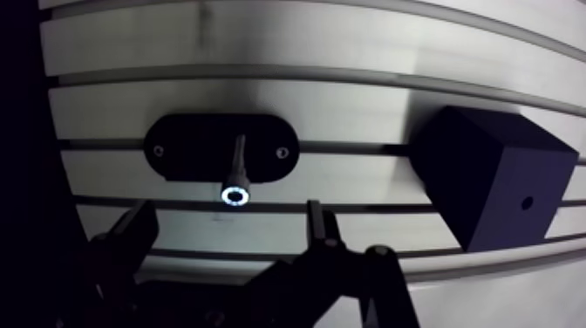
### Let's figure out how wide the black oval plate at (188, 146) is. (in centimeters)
~4.4cm.

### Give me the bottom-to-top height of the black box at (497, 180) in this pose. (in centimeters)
~7.1cm.

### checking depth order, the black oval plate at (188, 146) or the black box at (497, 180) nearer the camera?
The black box.

